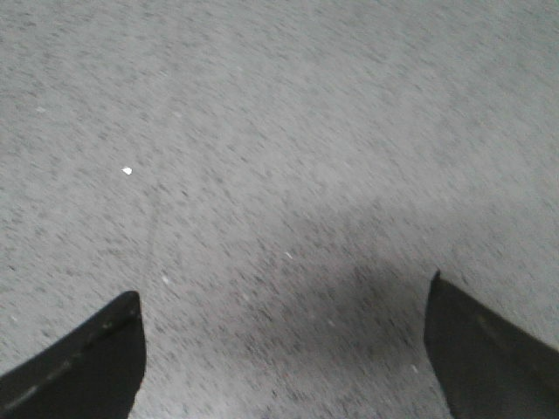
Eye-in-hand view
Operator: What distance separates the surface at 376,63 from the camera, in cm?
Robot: 36 centimetres
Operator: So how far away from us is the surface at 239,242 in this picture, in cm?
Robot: 30 centimetres
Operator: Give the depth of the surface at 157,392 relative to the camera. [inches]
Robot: 10 inches
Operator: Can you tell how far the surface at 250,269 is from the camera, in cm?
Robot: 29 centimetres
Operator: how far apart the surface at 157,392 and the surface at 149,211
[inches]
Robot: 5 inches
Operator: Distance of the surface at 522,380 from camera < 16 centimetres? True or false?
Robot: true
